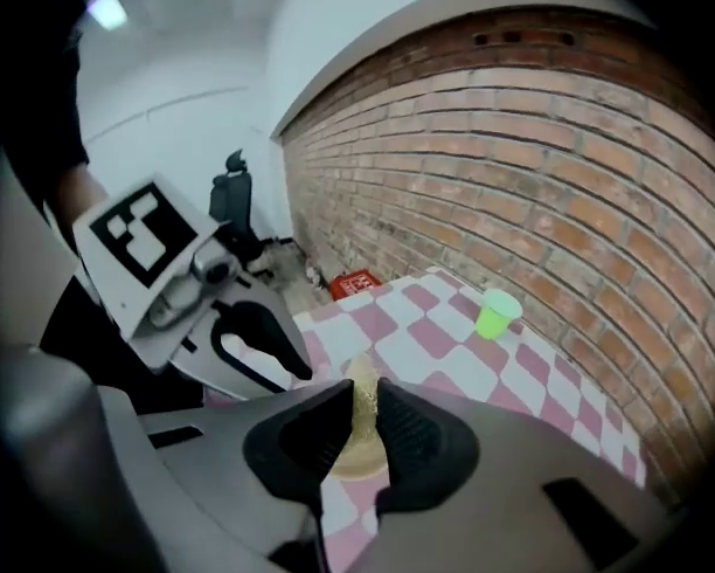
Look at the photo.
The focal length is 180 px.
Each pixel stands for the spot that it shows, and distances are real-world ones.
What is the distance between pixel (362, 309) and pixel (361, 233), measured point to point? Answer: around 58.5 cm
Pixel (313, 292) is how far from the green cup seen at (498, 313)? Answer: around 155.1 cm
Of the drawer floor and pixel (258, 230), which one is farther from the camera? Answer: I don't see the drawer floor anywhere in the frame.
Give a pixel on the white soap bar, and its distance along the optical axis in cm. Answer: The camera can't see the white soap bar from here.
